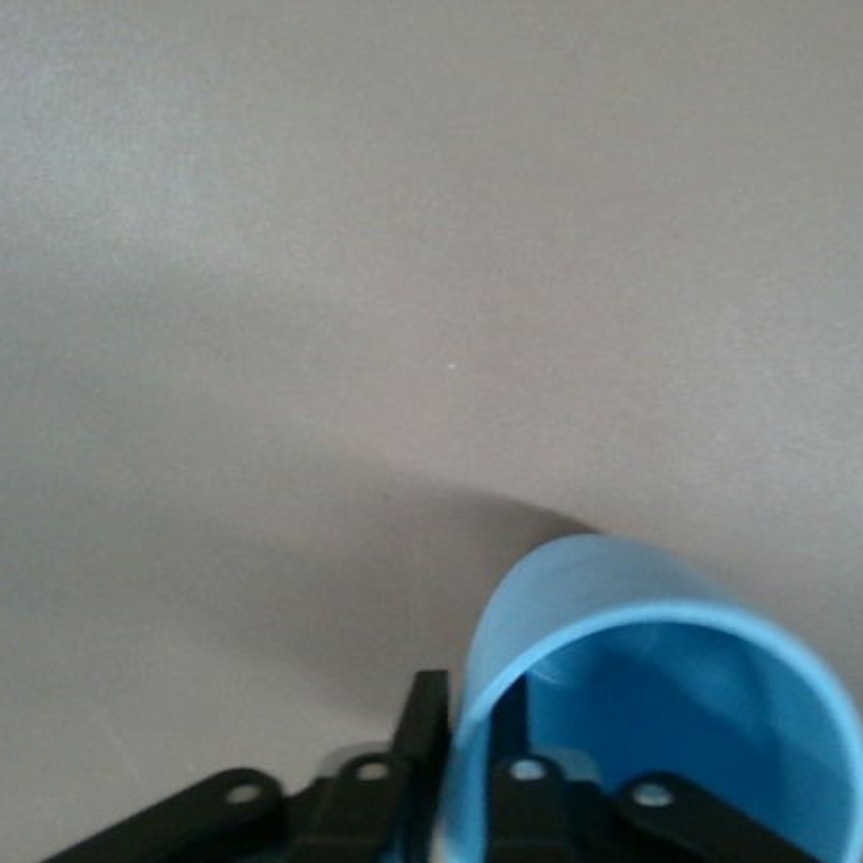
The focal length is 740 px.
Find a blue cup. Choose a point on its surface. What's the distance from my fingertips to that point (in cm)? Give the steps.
Where the fingertips would meet: pixel (468, 746), depth ≈ 16.4 cm
Blue cup: pixel (655, 676), depth ≈ 21.9 cm
Ahead = object depth - fingertip depth = 21.9 - 16.4 = 5.5 cm
Right of the fingertips ≈ 5.2 cm
Down from the fingertips ≈ 0.0 cm
Straight-line distance = √(ahead² + right² + down²) = √(5.5² + 5.2² + 0.0²) = 7.6 cm
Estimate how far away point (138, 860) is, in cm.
9.5
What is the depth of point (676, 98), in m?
0.205
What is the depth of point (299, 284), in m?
0.207
